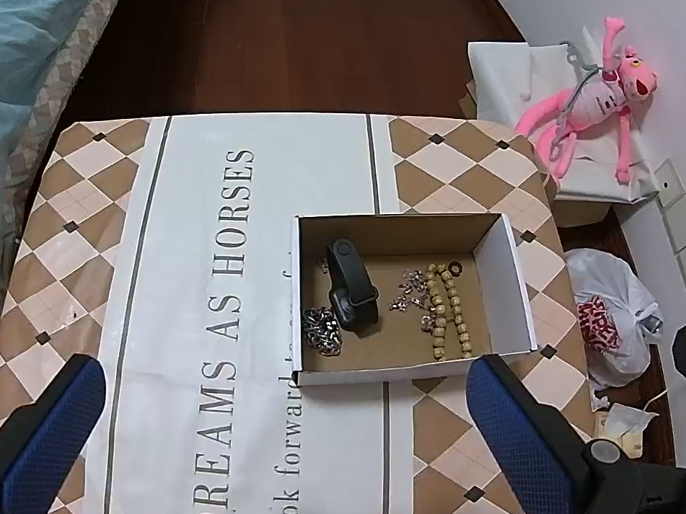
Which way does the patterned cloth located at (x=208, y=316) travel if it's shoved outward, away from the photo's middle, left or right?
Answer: Left.
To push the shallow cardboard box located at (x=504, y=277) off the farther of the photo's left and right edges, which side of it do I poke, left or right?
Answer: Right.
